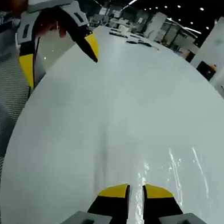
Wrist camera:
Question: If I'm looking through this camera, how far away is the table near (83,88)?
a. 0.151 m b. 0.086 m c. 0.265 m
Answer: c.

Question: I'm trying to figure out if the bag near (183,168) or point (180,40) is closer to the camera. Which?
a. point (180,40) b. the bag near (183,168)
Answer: b.

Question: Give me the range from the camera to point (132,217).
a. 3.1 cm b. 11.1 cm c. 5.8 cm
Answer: b.

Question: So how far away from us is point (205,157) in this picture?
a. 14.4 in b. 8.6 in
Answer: b.

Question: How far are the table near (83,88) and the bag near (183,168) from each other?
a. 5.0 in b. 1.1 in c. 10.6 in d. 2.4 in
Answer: c.

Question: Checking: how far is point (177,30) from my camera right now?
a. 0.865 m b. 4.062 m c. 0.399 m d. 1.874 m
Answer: b.

